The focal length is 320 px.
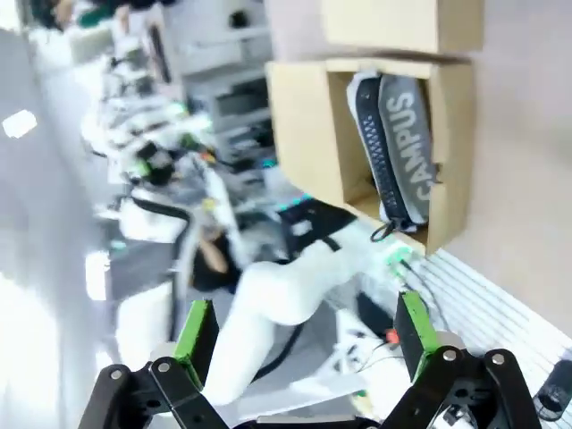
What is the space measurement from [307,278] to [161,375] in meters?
0.57

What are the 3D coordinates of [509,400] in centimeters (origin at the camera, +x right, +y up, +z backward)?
(6.3, -5.0, -6.6)

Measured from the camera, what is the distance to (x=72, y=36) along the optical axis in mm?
4027

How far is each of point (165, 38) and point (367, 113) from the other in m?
1.68

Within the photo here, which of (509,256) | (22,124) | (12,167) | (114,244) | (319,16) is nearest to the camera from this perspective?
(509,256)

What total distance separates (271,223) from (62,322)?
83.37 inches

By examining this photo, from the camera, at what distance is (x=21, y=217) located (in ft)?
7.70

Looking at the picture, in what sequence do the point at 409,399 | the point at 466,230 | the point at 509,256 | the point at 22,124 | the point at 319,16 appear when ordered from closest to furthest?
the point at 409,399, the point at 509,256, the point at 466,230, the point at 319,16, the point at 22,124

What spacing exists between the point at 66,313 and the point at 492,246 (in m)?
3.32

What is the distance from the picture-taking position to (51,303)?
231.8 centimetres

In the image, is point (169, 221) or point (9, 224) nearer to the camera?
point (169, 221)

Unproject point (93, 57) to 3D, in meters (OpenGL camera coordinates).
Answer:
(-3.289, 2.790, -4.398)

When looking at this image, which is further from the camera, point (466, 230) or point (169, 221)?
point (169, 221)

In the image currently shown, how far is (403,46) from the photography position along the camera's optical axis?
0.28 meters

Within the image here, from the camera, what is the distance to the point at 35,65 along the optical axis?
3847 mm

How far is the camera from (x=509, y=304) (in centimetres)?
52.8

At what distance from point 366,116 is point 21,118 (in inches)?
175.77

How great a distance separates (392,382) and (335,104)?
0.82m

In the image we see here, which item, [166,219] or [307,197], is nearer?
[166,219]

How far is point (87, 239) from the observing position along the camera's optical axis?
418.4 centimetres

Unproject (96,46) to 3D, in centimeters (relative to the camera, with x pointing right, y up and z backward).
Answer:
(-322.9, 299.0, -434.9)

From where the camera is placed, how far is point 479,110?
32.3cm

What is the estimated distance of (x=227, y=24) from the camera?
2.73 meters
